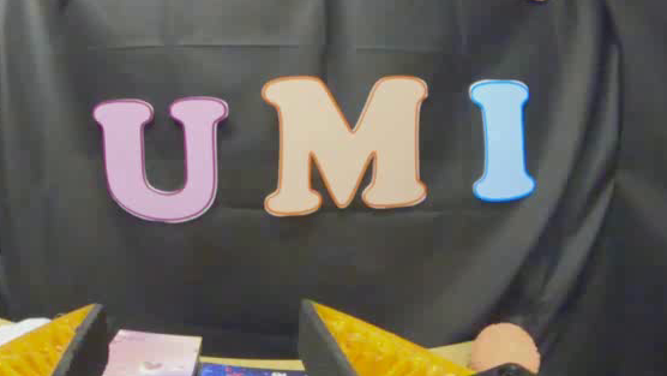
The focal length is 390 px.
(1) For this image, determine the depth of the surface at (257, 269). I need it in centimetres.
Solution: 90.6cm
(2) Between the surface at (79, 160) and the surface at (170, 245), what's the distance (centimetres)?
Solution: 32.6cm
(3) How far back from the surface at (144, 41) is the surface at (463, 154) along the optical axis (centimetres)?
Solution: 19.4cm
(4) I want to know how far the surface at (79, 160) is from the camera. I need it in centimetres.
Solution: 78.6cm
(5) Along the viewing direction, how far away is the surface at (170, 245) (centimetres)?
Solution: 85.6cm
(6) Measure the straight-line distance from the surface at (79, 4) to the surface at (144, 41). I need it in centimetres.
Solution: 23.5cm
